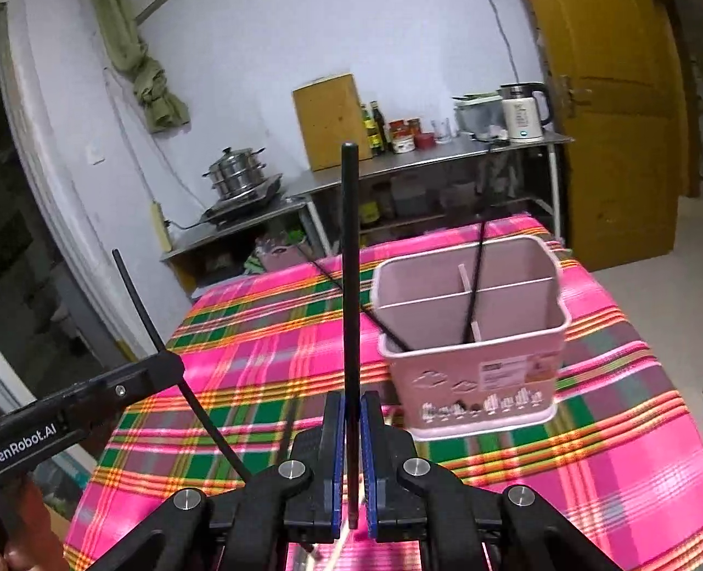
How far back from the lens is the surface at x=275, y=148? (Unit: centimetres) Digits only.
163.7
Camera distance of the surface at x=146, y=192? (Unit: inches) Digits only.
53.2
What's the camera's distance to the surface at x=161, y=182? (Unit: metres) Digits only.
1.458
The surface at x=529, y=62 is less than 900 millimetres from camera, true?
no
